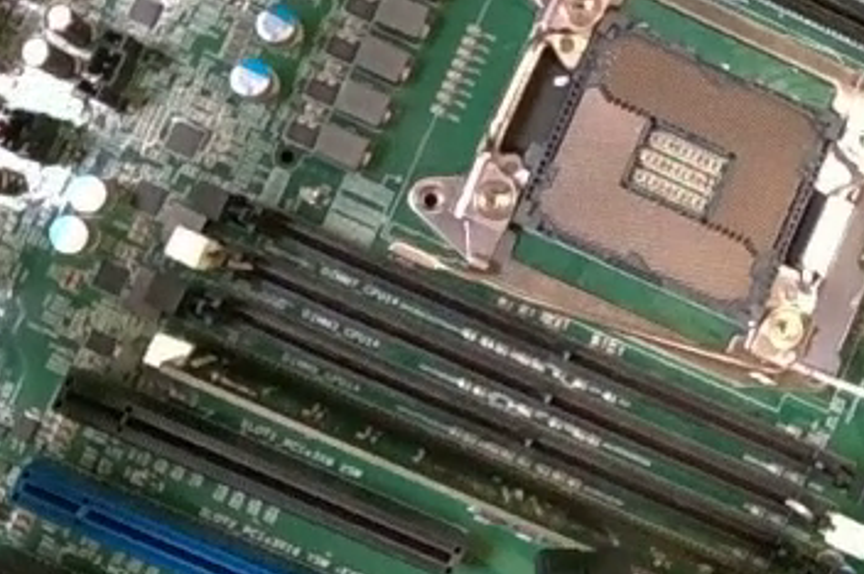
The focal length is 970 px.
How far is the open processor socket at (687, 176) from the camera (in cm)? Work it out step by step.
Real size ≈ 8.3 cm
Edge pixels: (503, 94), (844, 246)
Apparent size = √((844 - 503)² + (246 - 94)²) = 373 px
Depth = focal length × real size / apparent size = 970 × 8.3 / 373 = 21.6 cm
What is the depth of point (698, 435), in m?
0.21
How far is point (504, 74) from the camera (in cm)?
21.5
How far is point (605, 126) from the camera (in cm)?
21.4
